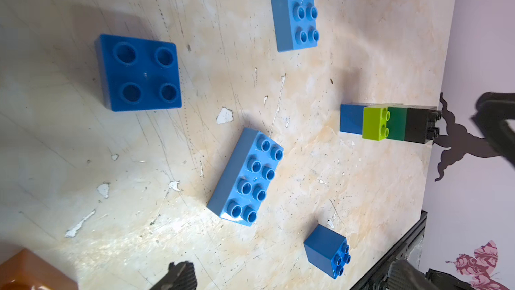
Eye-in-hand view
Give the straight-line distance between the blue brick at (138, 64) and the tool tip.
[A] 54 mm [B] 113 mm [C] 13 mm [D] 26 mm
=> B
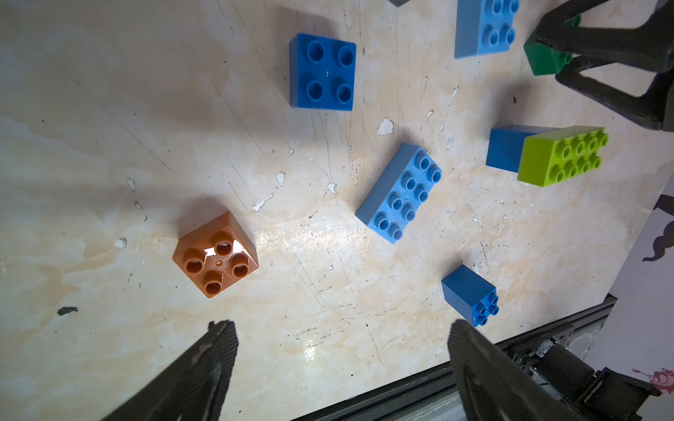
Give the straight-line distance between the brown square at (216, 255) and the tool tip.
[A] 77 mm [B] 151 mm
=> A
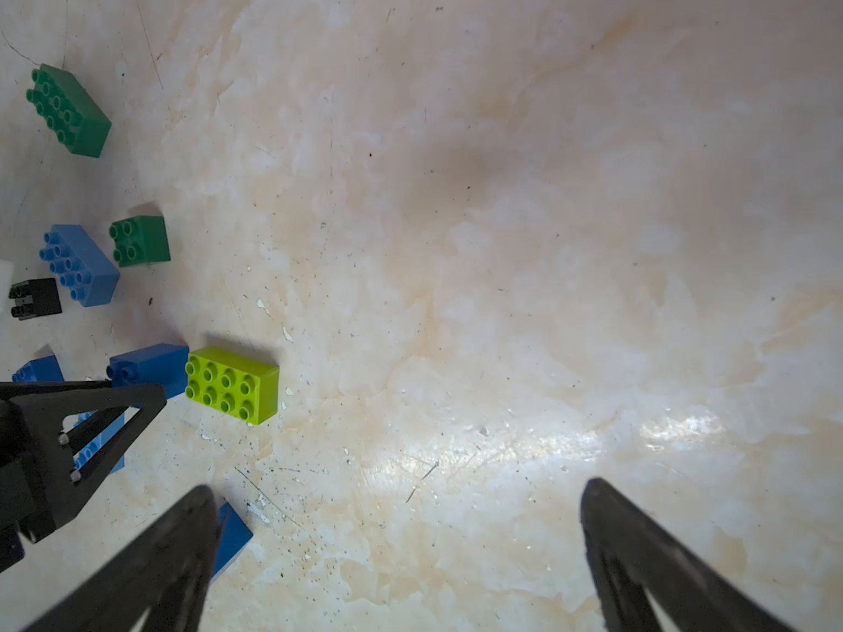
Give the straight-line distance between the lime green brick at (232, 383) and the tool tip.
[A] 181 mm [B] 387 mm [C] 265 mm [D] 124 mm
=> A
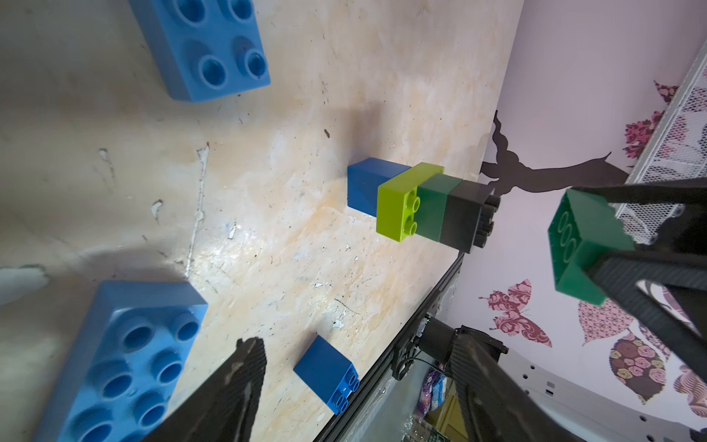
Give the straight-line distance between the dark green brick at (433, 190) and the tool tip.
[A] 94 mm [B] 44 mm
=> A
